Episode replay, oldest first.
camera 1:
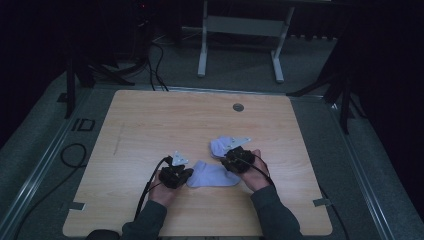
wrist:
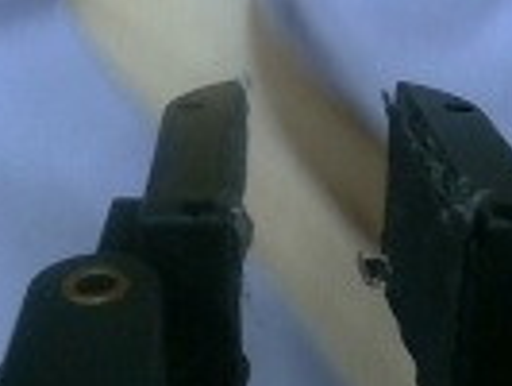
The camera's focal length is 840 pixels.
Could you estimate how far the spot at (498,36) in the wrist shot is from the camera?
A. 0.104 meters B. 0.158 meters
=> B
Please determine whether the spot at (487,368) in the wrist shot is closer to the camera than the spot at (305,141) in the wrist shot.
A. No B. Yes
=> B
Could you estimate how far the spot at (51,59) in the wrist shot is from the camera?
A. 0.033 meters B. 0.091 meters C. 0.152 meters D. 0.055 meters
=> C
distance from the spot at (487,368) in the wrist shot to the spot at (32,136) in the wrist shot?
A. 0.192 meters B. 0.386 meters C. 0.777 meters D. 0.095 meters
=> D
